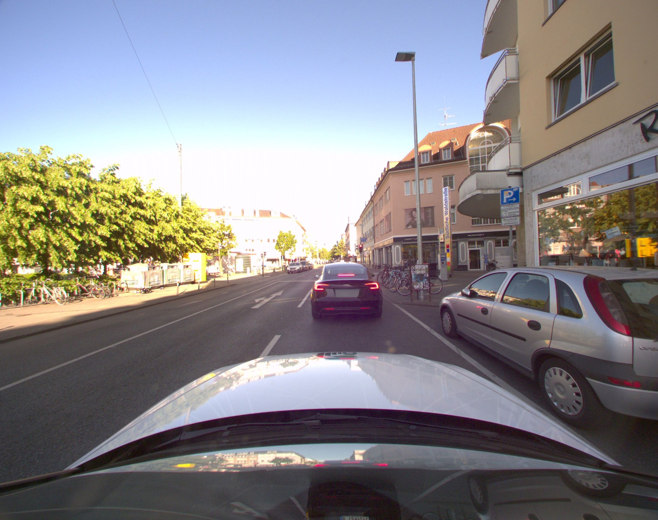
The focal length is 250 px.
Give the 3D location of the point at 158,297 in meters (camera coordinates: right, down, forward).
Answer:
(-8.77, 1.93, 12.30)

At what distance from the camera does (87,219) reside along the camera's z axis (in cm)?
1158

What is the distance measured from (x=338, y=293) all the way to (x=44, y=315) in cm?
1021

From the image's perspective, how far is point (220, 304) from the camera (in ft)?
31.0

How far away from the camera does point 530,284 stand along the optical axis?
9.51 ft

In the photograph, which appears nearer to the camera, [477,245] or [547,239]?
[547,239]

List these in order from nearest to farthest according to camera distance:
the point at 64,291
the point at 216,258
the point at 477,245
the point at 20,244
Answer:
1. the point at 20,244
2. the point at 64,291
3. the point at 477,245
4. the point at 216,258

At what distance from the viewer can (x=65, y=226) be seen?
36.8 feet

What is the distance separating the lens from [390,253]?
30100 millimetres

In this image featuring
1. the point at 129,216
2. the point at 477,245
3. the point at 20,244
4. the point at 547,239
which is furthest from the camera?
the point at 477,245

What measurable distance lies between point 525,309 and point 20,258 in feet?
55.5

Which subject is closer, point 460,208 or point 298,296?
point 298,296

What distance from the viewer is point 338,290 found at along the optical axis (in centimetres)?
588

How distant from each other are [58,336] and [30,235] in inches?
292

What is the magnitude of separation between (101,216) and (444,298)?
16.5 metres

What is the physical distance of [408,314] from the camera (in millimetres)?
6681

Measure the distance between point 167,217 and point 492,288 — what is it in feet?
61.6

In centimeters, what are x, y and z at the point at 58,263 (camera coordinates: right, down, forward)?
(-1238, 22, 1107)

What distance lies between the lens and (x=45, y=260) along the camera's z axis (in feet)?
38.4

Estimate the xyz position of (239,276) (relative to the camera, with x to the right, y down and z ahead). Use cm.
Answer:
(-1134, 213, 2968)

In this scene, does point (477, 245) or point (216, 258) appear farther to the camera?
point (216, 258)

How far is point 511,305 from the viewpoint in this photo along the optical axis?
119 inches

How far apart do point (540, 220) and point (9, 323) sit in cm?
1662
